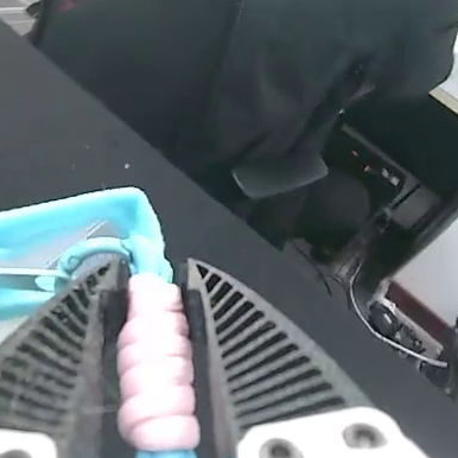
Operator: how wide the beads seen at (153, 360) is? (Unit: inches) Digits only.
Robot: 0.6
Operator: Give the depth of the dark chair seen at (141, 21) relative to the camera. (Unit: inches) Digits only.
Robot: 26.4
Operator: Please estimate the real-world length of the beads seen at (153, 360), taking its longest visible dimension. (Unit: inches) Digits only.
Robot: 1.5
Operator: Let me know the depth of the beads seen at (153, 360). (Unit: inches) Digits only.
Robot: 4.5
